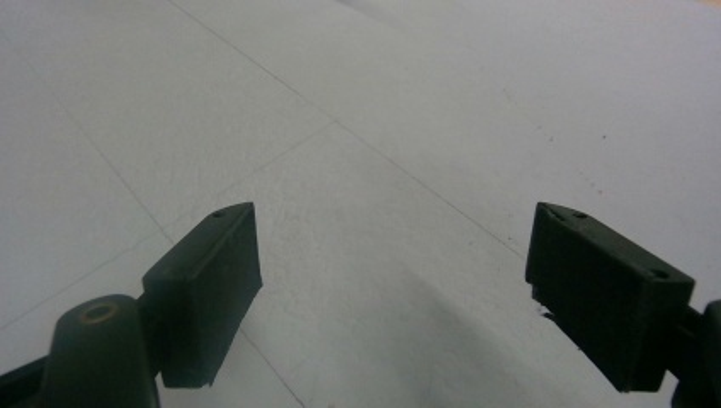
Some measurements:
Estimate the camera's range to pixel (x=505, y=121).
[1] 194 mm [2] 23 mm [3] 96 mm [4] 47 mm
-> 1
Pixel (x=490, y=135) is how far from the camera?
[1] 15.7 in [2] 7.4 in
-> 2
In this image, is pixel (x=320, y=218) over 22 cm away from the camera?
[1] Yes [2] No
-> 2
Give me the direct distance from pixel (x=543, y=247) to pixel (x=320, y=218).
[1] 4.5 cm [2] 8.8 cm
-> 2
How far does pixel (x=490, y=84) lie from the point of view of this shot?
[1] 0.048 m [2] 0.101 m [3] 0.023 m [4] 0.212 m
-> 4
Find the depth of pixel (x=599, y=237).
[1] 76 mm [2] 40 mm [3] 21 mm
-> 1
